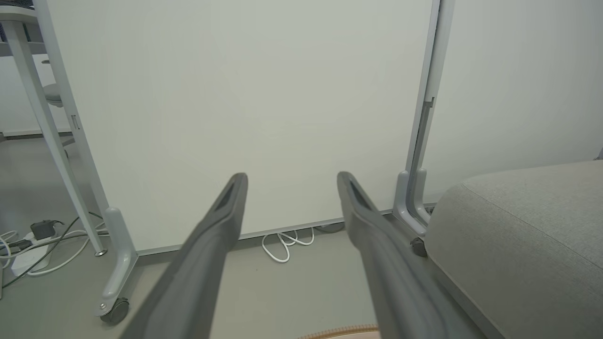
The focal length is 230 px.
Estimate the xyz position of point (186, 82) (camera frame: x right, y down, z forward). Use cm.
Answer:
(-29.2, -20.4, 58.1)

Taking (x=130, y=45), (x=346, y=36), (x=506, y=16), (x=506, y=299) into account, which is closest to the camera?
(x=506, y=299)

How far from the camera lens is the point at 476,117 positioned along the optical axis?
827 millimetres

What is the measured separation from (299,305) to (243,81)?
2.071ft

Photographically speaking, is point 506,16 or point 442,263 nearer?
point 442,263

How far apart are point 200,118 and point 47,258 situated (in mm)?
829

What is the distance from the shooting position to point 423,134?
0.81 meters

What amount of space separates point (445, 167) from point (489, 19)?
51.1cm

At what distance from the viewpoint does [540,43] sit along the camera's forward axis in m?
0.76

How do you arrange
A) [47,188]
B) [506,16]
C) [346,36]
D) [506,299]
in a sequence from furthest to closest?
[47,188] → [506,16] → [346,36] → [506,299]

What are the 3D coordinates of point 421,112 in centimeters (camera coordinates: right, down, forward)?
(40.7, -16.8, 77.3)

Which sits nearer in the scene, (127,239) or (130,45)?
(130,45)

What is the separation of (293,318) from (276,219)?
0.30 m

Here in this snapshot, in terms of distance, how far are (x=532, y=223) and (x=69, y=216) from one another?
156.5cm

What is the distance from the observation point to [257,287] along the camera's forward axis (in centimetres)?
68.2

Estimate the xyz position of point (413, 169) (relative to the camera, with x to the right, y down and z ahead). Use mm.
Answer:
(426, 30, 866)

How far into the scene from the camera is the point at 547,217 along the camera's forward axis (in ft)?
1.30

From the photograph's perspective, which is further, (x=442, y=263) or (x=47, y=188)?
(x=47, y=188)

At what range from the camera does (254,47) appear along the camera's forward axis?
58.8 centimetres

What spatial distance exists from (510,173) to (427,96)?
33.7 centimetres

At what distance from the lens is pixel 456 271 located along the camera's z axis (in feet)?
1.74

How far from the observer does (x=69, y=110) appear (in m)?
0.54

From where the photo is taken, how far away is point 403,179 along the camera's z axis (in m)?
0.86
